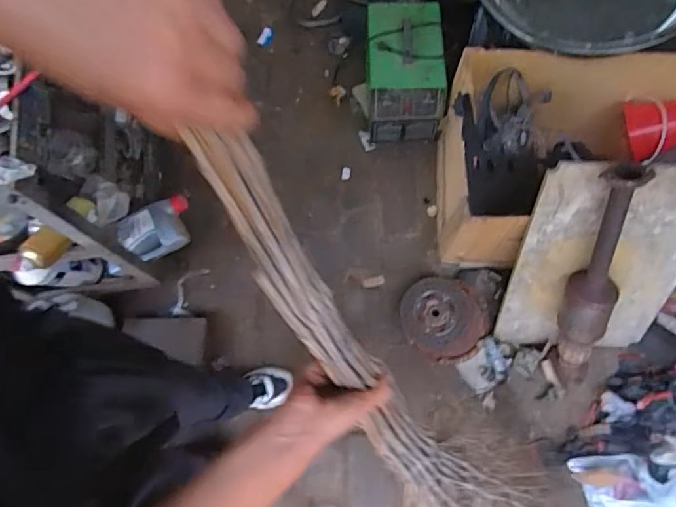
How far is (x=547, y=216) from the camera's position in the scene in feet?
3.536

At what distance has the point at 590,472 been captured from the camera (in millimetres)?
1277

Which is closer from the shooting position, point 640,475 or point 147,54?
point 147,54

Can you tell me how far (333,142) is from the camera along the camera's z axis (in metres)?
1.622

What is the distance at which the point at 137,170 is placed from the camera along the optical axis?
1.460 meters

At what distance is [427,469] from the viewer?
2.549 ft

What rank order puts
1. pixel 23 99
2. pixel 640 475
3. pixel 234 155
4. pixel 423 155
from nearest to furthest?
pixel 234 155 → pixel 23 99 → pixel 640 475 → pixel 423 155

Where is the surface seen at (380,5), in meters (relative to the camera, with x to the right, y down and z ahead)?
(0.126, -0.728, 1.452)

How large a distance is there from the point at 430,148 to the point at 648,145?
0.594 metres

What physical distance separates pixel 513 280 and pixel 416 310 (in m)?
0.286

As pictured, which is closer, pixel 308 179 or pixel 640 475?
pixel 640 475

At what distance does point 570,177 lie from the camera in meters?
1.004

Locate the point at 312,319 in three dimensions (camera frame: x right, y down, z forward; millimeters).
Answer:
(-20, 55, 424)

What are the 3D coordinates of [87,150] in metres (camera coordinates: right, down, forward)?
(-0.542, -0.223, 1.106)

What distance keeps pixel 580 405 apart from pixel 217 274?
3.530 ft

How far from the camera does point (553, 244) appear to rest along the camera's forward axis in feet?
3.745

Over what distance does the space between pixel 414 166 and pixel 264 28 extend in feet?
2.352

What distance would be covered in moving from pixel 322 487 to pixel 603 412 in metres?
0.757

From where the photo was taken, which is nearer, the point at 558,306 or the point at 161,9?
the point at 161,9

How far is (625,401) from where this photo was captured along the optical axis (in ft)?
4.236

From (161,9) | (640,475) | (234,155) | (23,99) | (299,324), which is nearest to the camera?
(161,9)

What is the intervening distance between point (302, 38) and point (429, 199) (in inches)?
28.55

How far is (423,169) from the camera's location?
5.024 feet
